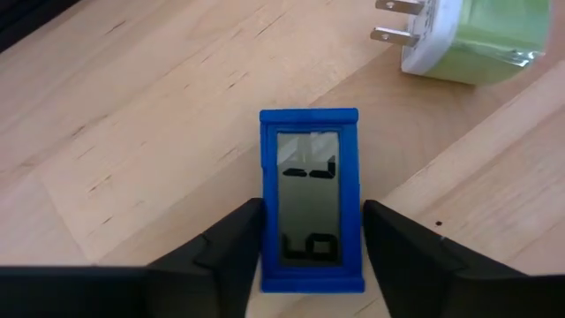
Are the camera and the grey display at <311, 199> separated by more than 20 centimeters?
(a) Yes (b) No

b

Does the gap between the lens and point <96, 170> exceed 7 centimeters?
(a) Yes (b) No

a

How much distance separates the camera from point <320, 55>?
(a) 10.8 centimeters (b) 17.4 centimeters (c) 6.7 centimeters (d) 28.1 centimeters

a

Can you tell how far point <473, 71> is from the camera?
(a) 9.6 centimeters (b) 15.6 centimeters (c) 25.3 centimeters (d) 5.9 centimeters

a

